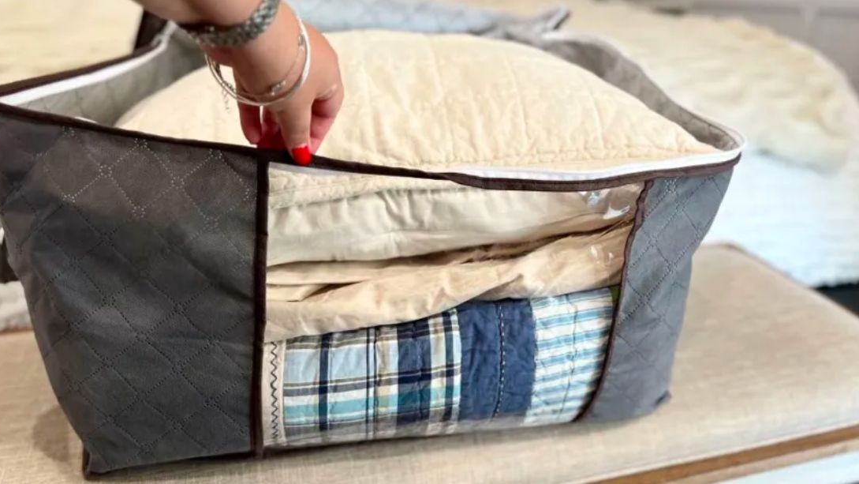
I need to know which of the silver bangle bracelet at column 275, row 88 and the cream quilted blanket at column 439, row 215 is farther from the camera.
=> the cream quilted blanket
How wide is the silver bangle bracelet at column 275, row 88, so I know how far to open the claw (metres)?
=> approximately 0.062 metres
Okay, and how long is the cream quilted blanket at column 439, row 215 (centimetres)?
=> approximately 49.5 centimetres
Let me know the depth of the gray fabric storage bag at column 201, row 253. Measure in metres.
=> approximately 0.830 metres
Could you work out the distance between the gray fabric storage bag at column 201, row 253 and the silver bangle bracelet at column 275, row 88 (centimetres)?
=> approximately 15.8 centimetres
